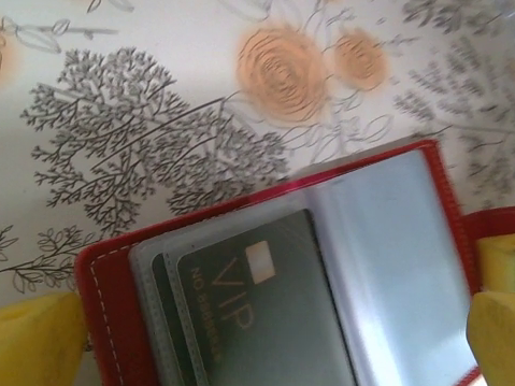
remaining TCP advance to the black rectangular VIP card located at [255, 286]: 27 millimeters
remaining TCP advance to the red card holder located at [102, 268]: 15 millimeters
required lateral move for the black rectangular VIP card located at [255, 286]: Left
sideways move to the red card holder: Left by 49 millimeters
